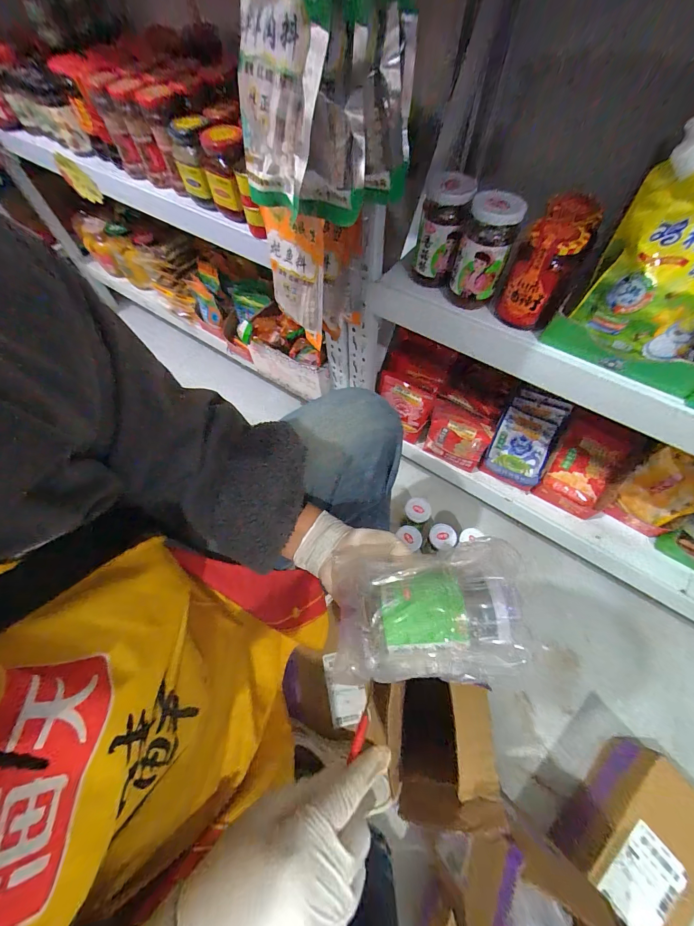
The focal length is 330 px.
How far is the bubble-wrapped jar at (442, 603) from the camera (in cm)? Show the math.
Opposite edges: (340, 612), (521, 612)
Real size: about 15.2 cm
Size in pixels = 521 - 340 = 181 px
Distance from the camera = focal length * real size / size in pixels = 330 * 15.2 / 181 = 27.7 cm
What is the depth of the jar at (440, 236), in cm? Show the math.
Opposite edges: (458, 171), (421, 284)
Real size: about 15.3 cm
Size in pixels = sqrt((458 - 421)^2 + (284 - 171)^2) = 119 px
Distance from the camera = focal length * real size / size in pixels = 330 * 15.3 / 119 = 42.4 cm
